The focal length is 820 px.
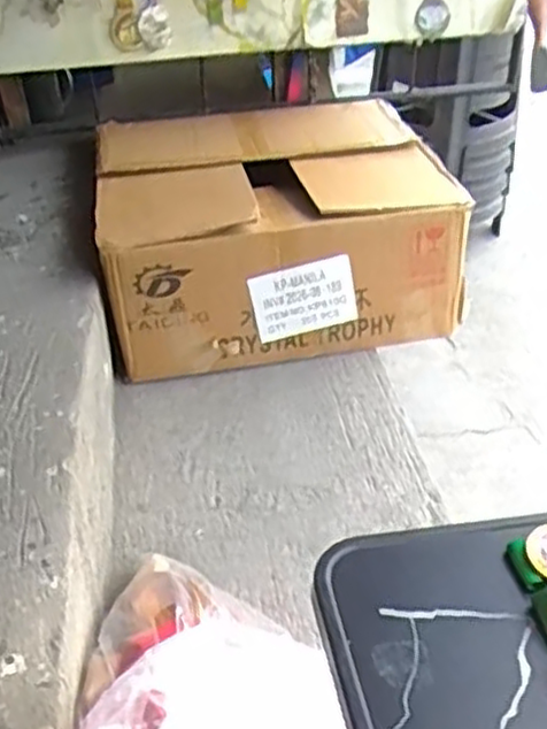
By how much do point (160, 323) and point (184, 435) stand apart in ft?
0.589

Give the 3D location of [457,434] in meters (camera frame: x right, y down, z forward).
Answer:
(0.357, 0.134, 1.587)

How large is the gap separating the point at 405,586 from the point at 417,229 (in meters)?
0.904

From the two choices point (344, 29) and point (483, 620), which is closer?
point (483, 620)

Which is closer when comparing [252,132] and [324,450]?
[324,450]

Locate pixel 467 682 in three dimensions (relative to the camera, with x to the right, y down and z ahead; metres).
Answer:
(0.086, 0.141, 0.368)

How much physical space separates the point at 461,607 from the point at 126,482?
0.823 meters

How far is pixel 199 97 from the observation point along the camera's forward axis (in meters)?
1.620

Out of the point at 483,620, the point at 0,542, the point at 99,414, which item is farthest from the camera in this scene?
the point at 99,414

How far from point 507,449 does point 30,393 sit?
95.0 cm

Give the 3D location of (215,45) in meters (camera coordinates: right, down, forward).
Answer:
(-0.105, -0.580, 1.483)

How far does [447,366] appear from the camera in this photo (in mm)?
1751

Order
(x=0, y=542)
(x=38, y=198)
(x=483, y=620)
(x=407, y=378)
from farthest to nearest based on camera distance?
(x=407, y=378), (x=38, y=198), (x=0, y=542), (x=483, y=620)

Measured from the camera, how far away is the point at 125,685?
2.164 ft

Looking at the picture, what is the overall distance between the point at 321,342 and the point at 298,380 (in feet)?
0.247

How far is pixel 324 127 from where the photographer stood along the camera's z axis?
59.22 inches

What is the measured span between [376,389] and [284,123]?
577mm

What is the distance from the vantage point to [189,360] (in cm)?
131.1

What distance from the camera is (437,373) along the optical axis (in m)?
1.733

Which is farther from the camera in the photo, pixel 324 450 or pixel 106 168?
pixel 106 168

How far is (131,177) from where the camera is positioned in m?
1.383

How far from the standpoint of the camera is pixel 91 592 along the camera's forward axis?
0.905 metres

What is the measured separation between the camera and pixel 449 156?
1920 millimetres
